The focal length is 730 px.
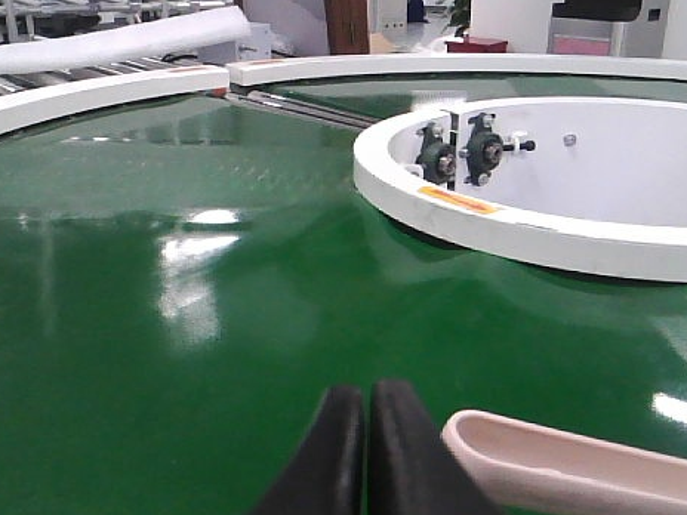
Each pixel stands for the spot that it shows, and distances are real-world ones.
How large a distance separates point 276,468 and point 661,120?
0.895m

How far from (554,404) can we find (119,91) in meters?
0.967

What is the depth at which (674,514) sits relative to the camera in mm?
230

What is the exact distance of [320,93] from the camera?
1343mm

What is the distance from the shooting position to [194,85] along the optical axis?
1.289 m

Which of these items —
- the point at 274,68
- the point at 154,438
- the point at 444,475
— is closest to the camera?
the point at 444,475

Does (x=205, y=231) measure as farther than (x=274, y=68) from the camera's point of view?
No

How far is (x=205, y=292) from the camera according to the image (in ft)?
1.806

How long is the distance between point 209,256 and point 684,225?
74.6 centimetres

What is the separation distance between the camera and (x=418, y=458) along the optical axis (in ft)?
0.295

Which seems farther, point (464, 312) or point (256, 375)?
point (464, 312)

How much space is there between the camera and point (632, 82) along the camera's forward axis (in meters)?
1.488

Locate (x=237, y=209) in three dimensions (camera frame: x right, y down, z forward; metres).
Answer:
(-0.105, -0.047, 0.723)

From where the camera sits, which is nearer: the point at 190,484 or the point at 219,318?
the point at 190,484

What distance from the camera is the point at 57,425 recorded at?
39.9cm

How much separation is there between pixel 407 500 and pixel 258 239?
57.8 centimetres

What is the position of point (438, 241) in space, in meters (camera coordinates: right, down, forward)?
(0.084, -0.013, 0.642)

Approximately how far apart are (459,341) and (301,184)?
14.59 inches

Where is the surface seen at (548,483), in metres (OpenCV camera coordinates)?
(0.064, 0.070, 0.227)

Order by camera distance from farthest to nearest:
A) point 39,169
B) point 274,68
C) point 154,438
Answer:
point 274,68, point 39,169, point 154,438

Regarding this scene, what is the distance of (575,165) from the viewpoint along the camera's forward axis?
1.096 m

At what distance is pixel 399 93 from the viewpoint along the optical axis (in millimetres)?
1364

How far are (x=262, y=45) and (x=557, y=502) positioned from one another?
1.801m
